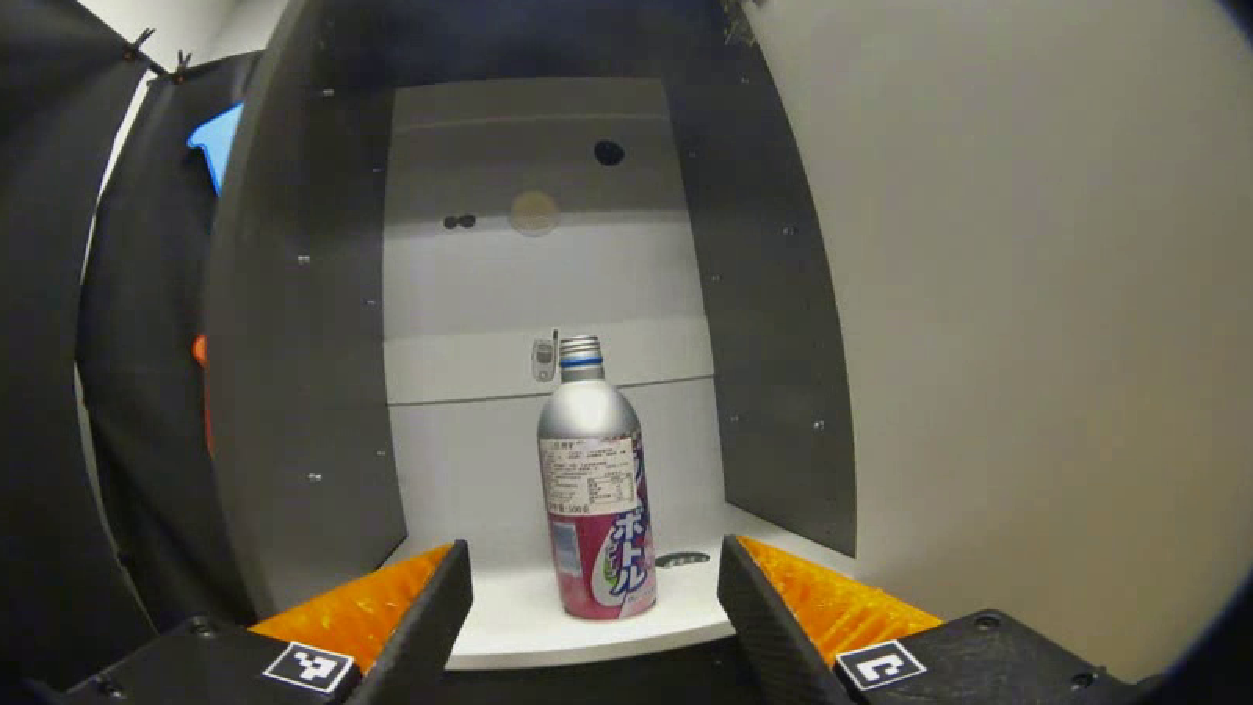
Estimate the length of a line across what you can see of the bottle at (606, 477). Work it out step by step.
Actual size ≈ 5.6 cm
Edges: (542, 485), (643, 473)
Size in pixels = √((643 - 542)² + (485 - 473)²) = 102 px
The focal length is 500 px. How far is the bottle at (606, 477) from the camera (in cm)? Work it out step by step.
Distance = focal length · actual size / size in pixels = 500 · 5.6 / 102 = 27.5 cm
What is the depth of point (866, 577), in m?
0.237
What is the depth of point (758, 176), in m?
0.367
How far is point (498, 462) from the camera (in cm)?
47.4
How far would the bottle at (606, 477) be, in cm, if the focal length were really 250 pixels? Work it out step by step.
Distance = focal length · actual size / size in pixels = 250 · 5.6 / 102 = 13.7 cm
